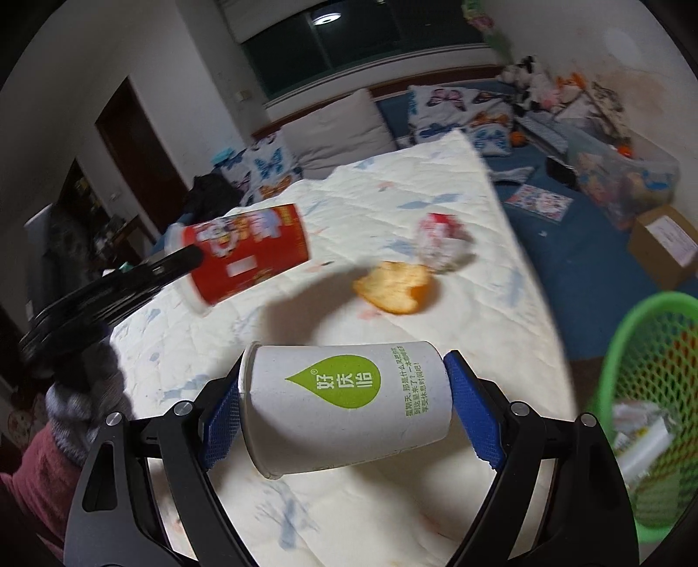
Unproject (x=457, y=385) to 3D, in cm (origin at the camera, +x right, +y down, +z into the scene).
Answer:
(4.4, 4.3, 9.9)

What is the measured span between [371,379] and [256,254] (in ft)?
0.49

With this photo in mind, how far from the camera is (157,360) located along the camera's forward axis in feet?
1.06

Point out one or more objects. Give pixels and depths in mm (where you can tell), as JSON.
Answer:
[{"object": "crumpled wrapper", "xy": [439, 242], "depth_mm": 233}, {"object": "cardboard box", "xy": [668, 244]}, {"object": "clear toy bin", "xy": [620, 175]}, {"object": "white paper cup", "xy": [345, 401], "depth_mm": 91}, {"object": "cream quilt", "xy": [393, 183], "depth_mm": 429}, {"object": "dark doorway", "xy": [131, 144]}]

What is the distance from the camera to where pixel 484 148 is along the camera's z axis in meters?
1.07

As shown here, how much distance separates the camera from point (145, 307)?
48.6 centimetres

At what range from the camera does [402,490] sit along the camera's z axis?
0.13 meters

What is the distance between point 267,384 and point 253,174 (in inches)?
69.90

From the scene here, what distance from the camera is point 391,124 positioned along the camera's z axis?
1361 millimetres

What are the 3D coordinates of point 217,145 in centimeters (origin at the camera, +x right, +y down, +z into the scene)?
(-105.3, -106.3, 171.9)

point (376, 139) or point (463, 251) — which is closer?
point (463, 251)

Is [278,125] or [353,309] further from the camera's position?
[278,125]

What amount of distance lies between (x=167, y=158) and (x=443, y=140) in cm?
245.7

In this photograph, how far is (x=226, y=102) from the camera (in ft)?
4.99

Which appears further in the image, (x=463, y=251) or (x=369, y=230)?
(x=369, y=230)

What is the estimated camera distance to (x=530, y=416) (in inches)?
2.50

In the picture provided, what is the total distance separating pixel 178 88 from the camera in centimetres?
135.9

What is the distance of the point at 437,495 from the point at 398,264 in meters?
0.20
